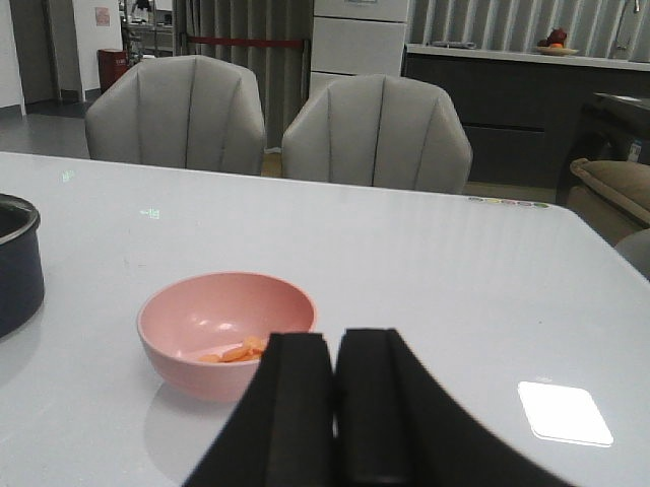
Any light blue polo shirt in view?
no
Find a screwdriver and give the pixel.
The camera can't see the screwdriver from here.
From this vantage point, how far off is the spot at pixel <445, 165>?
1249 millimeters from the camera.
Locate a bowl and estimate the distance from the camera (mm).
<225, 331>, 436 millimeters
